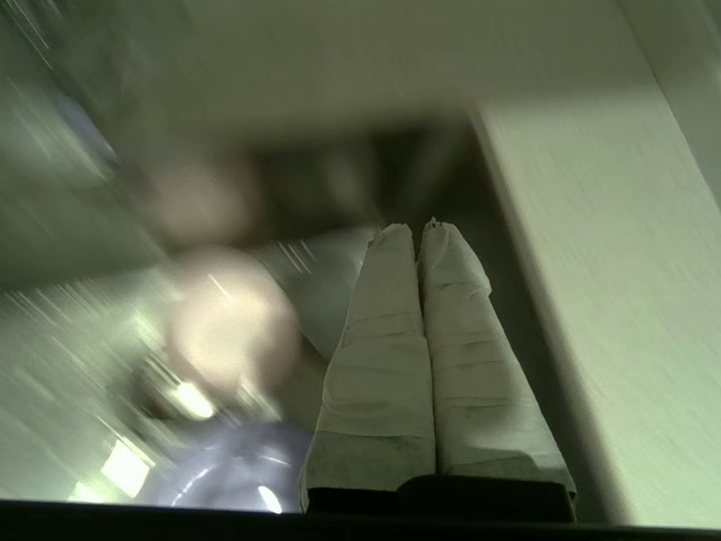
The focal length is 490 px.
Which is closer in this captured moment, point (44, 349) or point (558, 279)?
point (558, 279)

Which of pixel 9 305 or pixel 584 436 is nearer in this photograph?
pixel 584 436

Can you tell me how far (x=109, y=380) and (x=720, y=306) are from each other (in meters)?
0.50

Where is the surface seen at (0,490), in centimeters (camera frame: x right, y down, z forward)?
(-30.6, 18.7, 41.0)

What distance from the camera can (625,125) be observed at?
349mm

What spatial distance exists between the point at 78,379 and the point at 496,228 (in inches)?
15.61

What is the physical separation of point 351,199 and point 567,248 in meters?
0.18

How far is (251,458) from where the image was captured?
44.2cm

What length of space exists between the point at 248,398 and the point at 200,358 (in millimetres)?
60

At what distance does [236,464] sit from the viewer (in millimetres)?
439

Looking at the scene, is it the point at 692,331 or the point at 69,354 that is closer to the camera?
the point at 692,331

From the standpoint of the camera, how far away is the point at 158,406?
0.45 m

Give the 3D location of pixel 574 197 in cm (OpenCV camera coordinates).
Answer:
(14.8, -5.1, 33.2)

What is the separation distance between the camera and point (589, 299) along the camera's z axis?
12.29 inches

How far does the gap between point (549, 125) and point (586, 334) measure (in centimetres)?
15.3

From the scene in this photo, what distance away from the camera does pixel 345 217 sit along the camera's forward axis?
1.456ft

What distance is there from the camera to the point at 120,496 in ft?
1.40

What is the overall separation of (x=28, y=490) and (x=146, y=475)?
9.6 centimetres

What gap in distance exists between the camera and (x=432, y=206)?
0.42 meters

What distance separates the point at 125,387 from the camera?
0.45m

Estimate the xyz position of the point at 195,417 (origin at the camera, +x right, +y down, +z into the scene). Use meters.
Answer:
(-0.154, 0.138, 0.453)
